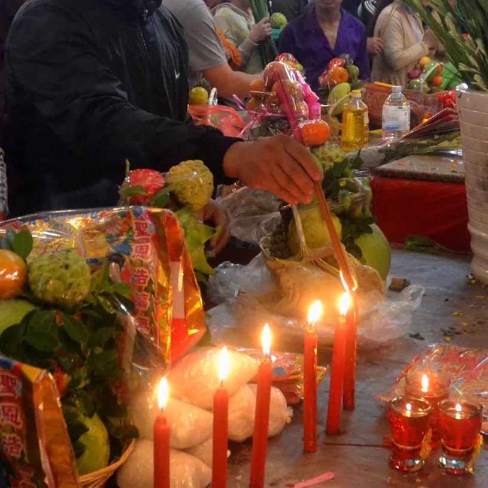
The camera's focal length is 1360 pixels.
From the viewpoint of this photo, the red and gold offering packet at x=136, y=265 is 5.4 feet away.
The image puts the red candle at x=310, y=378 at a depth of 5.4 feet.
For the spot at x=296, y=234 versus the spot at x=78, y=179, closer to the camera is the spot at x=296, y=234.
